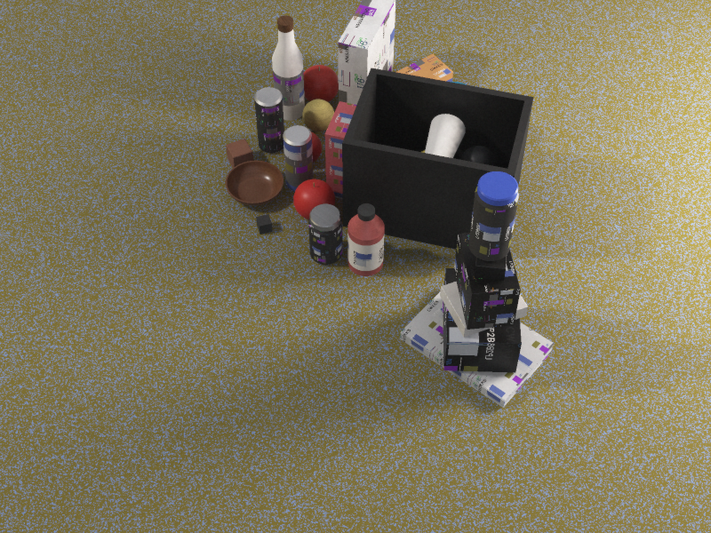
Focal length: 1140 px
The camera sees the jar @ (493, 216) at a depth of 167 cm.
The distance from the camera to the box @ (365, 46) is 216 cm.
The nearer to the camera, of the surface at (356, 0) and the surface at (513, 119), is the surface at (513, 119).
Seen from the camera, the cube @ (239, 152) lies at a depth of 220 cm.
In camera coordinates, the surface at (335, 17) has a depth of 252 cm.
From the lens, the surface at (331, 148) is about 208 cm away.
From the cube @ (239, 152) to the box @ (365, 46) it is 31 cm.
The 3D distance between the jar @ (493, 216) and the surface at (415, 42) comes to 90 cm.
